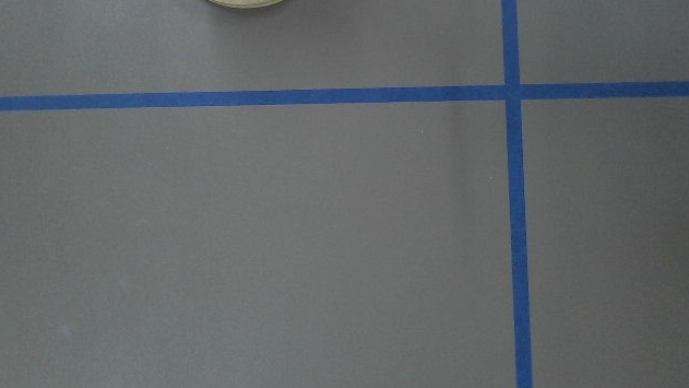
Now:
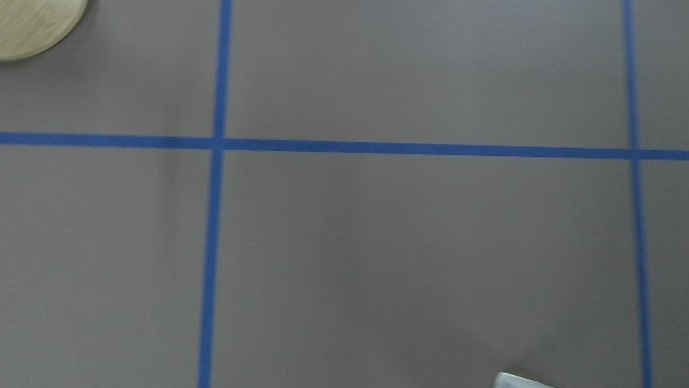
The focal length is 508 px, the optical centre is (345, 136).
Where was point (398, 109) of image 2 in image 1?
out of view
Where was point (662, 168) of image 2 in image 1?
out of view
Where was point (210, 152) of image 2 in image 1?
[504, 103]
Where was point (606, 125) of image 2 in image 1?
out of view
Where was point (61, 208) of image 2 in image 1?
[333, 179]
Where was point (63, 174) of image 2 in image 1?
[332, 139]
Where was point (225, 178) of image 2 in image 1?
[526, 136]
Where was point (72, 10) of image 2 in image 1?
out of view
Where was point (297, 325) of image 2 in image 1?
[637, 327]
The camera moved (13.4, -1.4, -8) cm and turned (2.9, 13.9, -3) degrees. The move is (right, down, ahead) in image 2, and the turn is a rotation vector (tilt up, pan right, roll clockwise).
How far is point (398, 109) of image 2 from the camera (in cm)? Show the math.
In image 1: out of view, so can't triangulate
Estimated depth: about 45.9 cm
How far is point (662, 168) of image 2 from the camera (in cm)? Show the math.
In image 1: out of view, so can't triangulate
Estimated depth: about 50.4 cm
